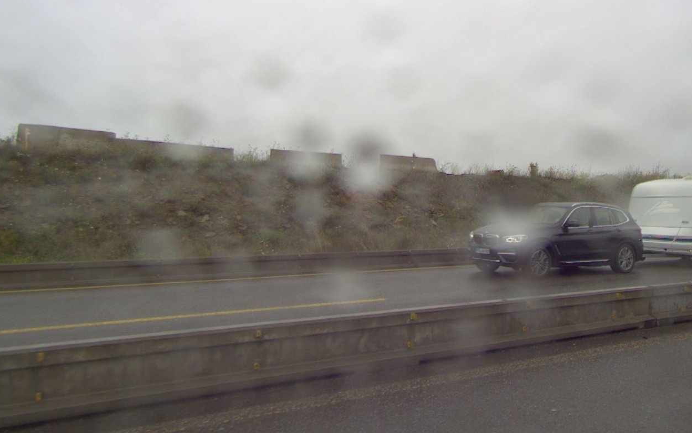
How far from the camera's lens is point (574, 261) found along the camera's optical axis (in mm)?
12080

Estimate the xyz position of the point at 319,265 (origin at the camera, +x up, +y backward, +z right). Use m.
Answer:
(-1.11, -12.85, -0.60)

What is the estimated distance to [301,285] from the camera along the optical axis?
387 inches

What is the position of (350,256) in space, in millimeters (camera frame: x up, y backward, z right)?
(-924, -13246, 131)

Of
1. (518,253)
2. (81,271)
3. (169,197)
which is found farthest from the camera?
(169,197)

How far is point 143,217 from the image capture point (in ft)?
56.7

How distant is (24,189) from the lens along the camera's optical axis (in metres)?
16.6

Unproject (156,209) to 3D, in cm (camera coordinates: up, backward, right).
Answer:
(22, -1773, -593)

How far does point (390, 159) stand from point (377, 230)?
8752mm

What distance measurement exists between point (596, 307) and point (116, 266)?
8.79 metres

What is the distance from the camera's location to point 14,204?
15939 millimetres

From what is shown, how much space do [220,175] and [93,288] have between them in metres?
9.88

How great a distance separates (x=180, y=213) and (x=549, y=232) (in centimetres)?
1128

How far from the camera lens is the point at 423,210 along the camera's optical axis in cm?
2348

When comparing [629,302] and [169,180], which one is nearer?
[629,302]

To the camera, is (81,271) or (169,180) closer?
(81,271)

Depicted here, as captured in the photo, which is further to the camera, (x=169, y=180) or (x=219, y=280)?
(x=169, y=180)

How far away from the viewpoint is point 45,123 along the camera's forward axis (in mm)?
23657

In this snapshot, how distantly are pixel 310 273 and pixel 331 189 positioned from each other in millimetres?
9983

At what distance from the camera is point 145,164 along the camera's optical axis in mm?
19074

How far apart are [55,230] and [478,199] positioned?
18123 millimetres

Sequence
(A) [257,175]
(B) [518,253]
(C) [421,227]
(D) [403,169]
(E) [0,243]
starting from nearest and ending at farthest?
1. (B) [518,253]
2. (E) [0,243]
3. (A) [257,175]
4. (C) [421,227]
5. (D) [403,169]

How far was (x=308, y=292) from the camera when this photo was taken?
938 cm
